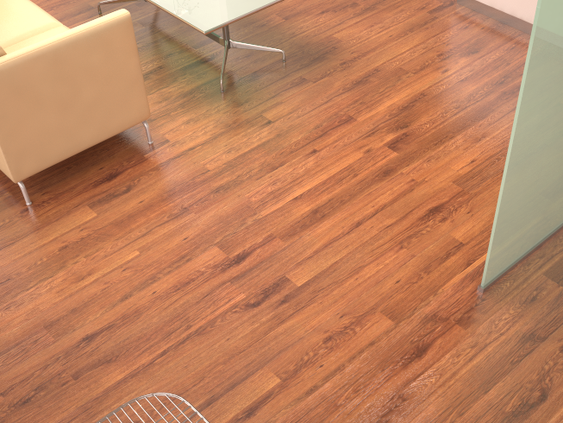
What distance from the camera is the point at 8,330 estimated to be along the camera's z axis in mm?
3490

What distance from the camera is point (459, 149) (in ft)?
14.2

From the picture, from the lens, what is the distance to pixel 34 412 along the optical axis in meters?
3.14

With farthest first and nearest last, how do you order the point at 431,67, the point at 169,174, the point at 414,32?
the point at 414,32 → the point at 431,67 → the point at 169,174

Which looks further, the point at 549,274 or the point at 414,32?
the point at 414,32

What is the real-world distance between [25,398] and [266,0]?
263cm

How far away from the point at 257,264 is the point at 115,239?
76 cm

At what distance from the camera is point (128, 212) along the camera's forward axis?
13.3 ft

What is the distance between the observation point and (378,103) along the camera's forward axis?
473 cm

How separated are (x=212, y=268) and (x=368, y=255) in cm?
77

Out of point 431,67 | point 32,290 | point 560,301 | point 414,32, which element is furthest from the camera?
point 414,32

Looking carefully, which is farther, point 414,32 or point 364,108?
point 414,32

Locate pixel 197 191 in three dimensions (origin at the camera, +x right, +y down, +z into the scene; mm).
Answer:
(-451, -107, 4173)

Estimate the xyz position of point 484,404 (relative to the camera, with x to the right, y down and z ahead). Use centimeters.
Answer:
(83, 79, 305)

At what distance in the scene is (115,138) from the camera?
15.0ft

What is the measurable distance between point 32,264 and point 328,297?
1.48 meters

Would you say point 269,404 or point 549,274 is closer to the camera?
point 269,404

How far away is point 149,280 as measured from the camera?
12.1 ft

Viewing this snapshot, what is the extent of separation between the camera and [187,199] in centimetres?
413

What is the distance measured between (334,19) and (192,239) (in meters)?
2.39

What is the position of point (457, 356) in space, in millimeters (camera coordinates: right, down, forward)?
(764, 627, 3242)

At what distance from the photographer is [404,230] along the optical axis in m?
3.86

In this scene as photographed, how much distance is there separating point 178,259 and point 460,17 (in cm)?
295
